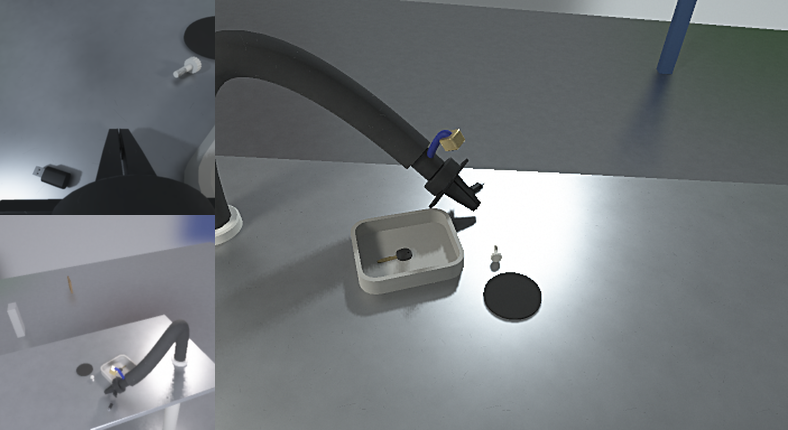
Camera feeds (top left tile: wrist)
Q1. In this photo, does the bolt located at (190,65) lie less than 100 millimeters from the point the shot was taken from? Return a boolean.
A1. false

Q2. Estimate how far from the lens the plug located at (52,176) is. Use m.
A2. It's about 0.126 meters away.

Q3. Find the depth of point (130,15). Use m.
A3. Point (130,15) sits about 0.255 meters away.

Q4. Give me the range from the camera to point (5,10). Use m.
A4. I'd say 0.382 meters.

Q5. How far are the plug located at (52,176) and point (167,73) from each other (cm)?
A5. Straight line: 17.8 centimeters.

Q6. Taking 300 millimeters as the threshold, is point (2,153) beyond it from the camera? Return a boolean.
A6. false

